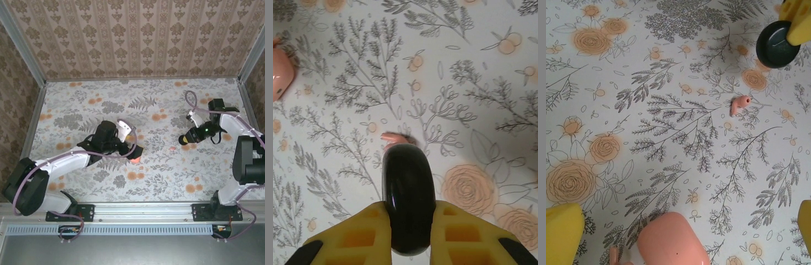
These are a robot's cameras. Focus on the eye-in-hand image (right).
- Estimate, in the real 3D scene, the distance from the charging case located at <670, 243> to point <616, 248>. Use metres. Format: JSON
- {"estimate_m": 0.044}
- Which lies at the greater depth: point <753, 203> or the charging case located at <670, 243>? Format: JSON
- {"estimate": "point <753, 203>"}
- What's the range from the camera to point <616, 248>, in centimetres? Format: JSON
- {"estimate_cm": 17.1}
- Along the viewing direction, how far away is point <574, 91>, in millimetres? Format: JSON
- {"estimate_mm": 229}
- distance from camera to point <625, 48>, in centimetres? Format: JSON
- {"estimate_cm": 27.3}
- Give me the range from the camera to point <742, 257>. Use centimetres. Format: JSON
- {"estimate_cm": 19.2}
